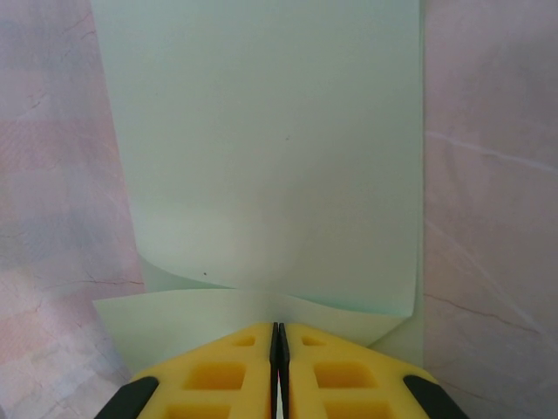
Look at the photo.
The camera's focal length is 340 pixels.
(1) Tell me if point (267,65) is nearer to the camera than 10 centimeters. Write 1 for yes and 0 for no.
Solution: 1
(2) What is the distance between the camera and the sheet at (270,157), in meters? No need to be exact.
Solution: 0.08 meters
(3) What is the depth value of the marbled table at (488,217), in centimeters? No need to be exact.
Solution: 6 centimeters
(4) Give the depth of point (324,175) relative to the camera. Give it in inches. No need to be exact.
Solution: 3 inches
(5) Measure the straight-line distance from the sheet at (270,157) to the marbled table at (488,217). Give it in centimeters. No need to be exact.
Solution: 5 centimeters
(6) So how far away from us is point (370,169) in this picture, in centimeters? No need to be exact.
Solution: 7 centimeters
